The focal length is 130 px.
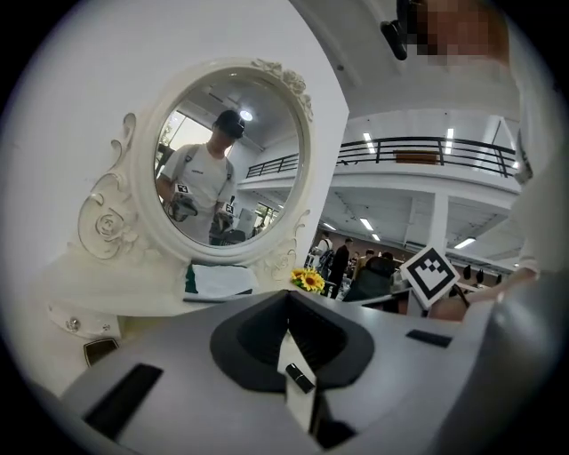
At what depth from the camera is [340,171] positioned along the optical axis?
2.710 metres

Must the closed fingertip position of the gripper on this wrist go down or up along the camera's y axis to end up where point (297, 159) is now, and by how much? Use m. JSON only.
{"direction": "up", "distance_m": 0.310}

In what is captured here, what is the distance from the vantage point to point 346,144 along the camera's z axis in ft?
9.566

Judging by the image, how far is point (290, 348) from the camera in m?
0.282

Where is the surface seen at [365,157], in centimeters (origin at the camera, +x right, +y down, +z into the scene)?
(179.4, -156.3, 258.8)

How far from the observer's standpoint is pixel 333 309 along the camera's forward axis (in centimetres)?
7.2

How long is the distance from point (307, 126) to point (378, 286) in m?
1.391

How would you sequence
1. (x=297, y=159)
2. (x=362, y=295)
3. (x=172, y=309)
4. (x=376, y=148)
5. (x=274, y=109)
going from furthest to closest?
(x=376, y=148), (x=362, y=295), (x=297, y=159), (x=274, y=109), (x=172, y=309)

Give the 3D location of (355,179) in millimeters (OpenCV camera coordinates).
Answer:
(1393, -968, 2471)

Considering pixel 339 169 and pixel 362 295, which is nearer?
pixel 362 295

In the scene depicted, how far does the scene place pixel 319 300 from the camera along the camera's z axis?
0.087 meters

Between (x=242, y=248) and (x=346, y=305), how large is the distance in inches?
13.70

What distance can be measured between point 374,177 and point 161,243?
2.907 m

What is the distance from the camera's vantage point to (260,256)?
41.3cm

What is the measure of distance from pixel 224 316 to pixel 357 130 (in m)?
5.511

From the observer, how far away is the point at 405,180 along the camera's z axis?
1746 mm

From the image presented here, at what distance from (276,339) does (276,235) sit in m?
0.356

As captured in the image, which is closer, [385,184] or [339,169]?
[385,184]

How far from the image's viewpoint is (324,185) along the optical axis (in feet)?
2.148

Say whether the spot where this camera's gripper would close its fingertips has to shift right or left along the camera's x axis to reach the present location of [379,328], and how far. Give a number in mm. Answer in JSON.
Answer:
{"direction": "right", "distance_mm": 37}

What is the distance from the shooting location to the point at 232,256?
348mm

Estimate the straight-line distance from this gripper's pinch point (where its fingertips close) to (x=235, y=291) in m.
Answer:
0.224

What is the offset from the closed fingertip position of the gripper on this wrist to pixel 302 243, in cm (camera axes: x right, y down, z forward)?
(6.8, 2.8, 51.3)

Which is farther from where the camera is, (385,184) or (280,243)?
(385,184)

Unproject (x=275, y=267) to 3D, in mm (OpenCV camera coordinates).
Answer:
(-41, 149, 471)

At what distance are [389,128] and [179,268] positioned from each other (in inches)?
211.76

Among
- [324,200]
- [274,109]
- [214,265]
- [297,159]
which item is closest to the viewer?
[214,265]
